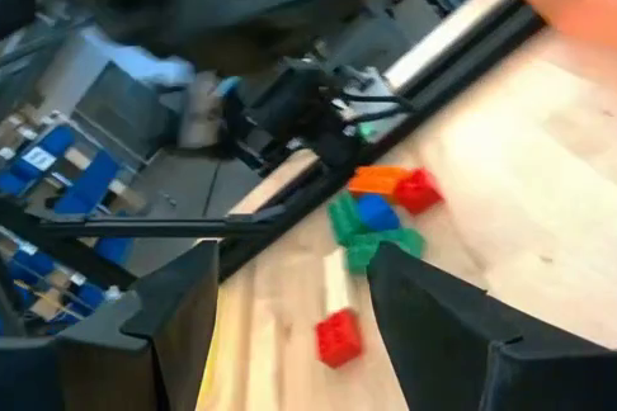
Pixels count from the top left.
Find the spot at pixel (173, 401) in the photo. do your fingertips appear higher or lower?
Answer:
The fingertips are higher in the photo.
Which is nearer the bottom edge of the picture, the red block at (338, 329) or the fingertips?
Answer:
The red block at (338, 329) is nearer the bottom of the picture than the fingertips.
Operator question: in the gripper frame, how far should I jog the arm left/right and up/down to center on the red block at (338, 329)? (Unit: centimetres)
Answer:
The gripper should go 5.2 cm right and 16.0 cm down.
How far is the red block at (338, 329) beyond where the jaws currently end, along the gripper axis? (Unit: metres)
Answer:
Looks like 0.164 m.
